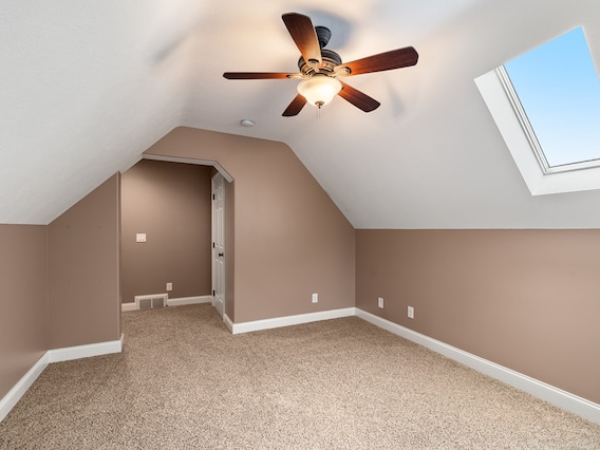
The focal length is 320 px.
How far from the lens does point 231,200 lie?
12.7 ft

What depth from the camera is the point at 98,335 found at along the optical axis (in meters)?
3.15

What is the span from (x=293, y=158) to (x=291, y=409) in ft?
9.28

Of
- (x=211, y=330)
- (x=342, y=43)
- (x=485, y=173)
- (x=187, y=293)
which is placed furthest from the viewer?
(x=187, y=293)

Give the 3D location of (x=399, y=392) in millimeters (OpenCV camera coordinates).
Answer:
(756, 1265, 2372)

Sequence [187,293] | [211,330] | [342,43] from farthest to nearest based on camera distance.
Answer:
[187,293]
[211,330]
[342,43]

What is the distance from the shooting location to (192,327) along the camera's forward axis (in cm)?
391

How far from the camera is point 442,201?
2831 mm

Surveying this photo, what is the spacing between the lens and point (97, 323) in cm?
315

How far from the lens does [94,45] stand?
124 centimetres

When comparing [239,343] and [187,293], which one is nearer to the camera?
[239,343]

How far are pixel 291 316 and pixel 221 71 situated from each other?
9.51 ft

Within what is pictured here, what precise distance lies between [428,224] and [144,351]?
3151 millimetres

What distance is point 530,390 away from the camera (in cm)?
233

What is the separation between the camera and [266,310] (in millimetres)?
3891

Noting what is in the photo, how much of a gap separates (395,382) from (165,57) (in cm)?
279

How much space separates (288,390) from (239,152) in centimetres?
258

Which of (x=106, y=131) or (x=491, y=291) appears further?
(x=491, y=291)

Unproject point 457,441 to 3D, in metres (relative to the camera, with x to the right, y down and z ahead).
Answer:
(0.92, 1.26, 1.83)

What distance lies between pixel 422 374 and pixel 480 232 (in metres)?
1.33

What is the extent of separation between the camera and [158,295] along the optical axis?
488 centimetres

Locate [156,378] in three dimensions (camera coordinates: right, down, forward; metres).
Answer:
(-1.18, 1.27, 2.64)

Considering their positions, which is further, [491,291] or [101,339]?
[101,339]
